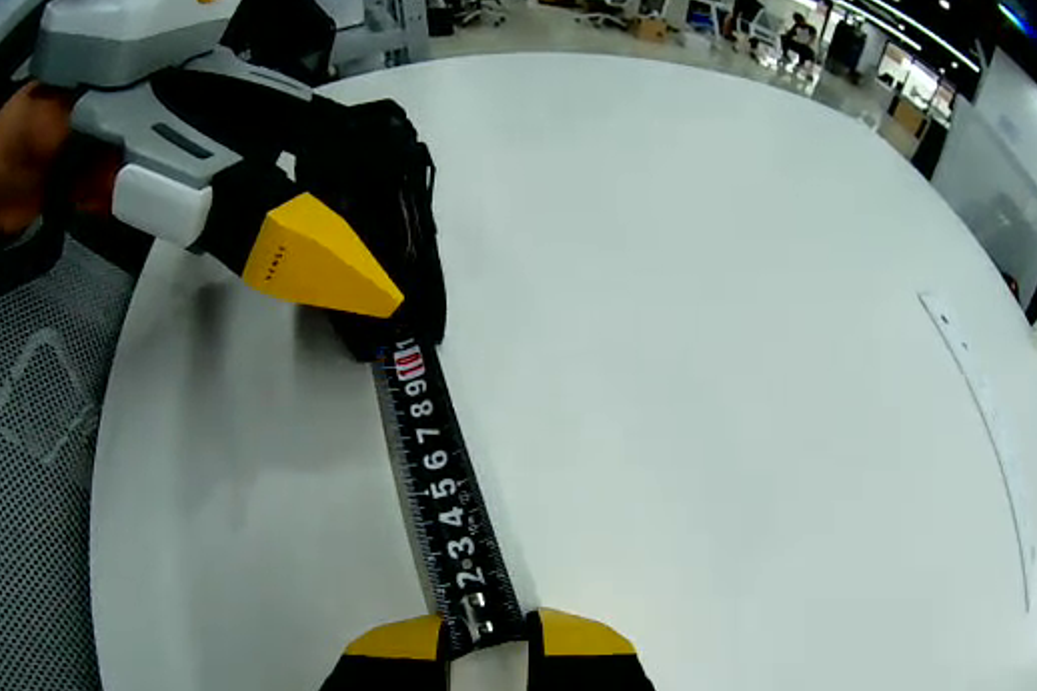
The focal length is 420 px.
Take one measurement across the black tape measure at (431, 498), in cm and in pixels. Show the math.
Physical span ~ 2.3 cm
Edges: (405, 507), (477, 484)
Span in pixels = sqrt((477 - 405)**2 + (507 - 484)**2) = 76 px
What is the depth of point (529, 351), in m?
0.17
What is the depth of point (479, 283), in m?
0.19
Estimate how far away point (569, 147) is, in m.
0.26
